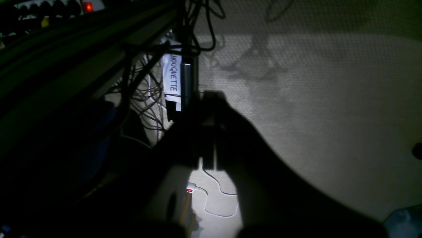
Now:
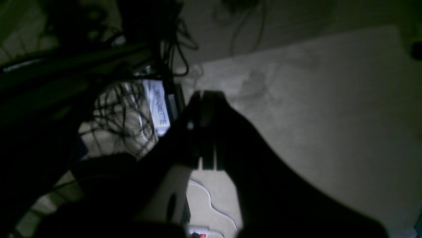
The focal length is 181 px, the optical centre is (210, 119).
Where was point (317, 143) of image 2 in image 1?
[316, 135]
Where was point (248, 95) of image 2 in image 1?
[264, 77]
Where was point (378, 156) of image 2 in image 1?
[366, 156]
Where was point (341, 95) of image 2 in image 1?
[353, 95]
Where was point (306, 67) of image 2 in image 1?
[330, 61]
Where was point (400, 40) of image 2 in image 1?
out of view
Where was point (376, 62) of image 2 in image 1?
[400, 70]
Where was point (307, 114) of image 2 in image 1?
[315, 107]
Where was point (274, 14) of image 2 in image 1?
out of view
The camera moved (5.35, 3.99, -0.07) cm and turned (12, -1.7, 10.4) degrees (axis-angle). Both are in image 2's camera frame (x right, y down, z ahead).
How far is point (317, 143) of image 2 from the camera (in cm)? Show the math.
Match in image 1: (316, 135)
Lens distortion: small
Corrected for the turn = (316, 135) rotated by (-12, 1.7, -10.4) degrees = (331, 154)
Shift in x = 331 - 317 = 14 px
Pixels from centre = 331 - 210 = 121 px
Depth = (focal length * move right - pixels from centre * move ahead) / shift = (181 * 5.35 - 121 * (-0.07)) / 14 = (968.35 - (-8.47)) / 14 = 976.82 / 14 = 69.8 cm
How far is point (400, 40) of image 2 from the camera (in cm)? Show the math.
Match in image 1: out of view, so can't triangulate
Depth ≈ 55.8 cm
